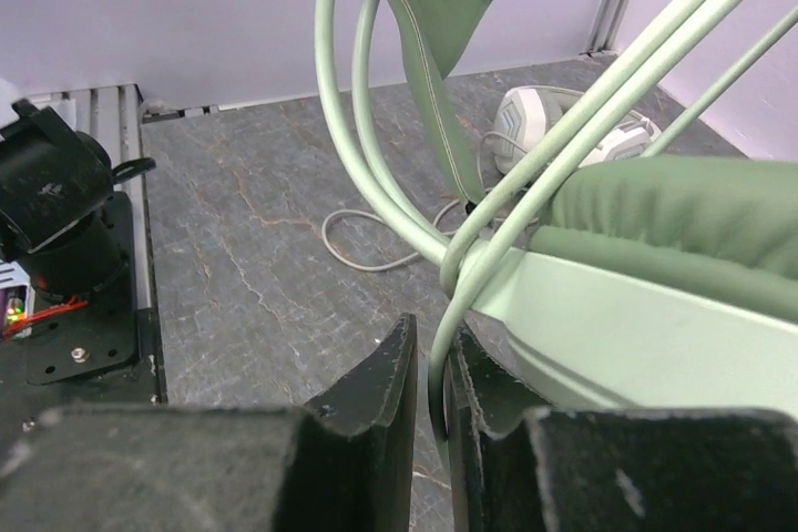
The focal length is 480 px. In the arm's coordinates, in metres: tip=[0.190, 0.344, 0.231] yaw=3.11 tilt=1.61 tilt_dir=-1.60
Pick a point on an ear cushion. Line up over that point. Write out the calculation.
Ear cushion: at (771, 237)
Going straight down, the gripper lands at: (398, 513)
Gap right in the image ≈ 0.035 m
Gap up in the image ≈ -0.044 m (measured parallel to the ground, though from here the point appears above the landing spot)
Image right, in the arm's axes = (cos(yaw), sin(yaw)) = (cos(3.11), sin(3.11)) = (-1.000, 0.032)
Image up, in the arm's axes = (-sin(yaw), cos(yaw)) = (-0.032, -1.000)
Move = gap right · image right + gap up · image up = 0.035 · (-1.000, 0.032) + (-0.044) · (-0.032, -1.000) = (-0.034, 0.045) m
New position = tip + move = (0.190, 0.344) + (-0.034, 0.045) = (0.156, 0.389) m
Length of the move = √((-0.034)² + 0.045²) = 0.056 m
Lined up before the move (within 0.02 m)? 0.056 ≥ 0.02, so no
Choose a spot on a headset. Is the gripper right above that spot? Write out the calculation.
Headset: at (536, 104)
Going straight down, the gripper lands at: (398, 513)
Gap right in the image ≈ 0.114 m
Gap up in the image ≈ 0.348 m
Image right, in the arm's axes = (cos(yaw), sin(yaw)) = (cos(3.11), sin(3.11)) = (-1.000, 0.032)
Image up, in the arm's axes = (-sin(yaw), cos(yaw)) = (-0.032, -1.000)
Move = gap right · image right + gap up · image up = 0.114 · (-1.000, 0.032) + 0.348 · (-0.032, -1.000) = (-0.125, -0.344) m
New position = tip + move = (0.190, 0.344) + (-0.125, -0.344) = (0.065, 0.000) m
Length of the move = √((-0.125)² + (-0.344)²) = 0.366 m
Lined up (within 0.02 m)? 0.366 ≥ 0.02, so no
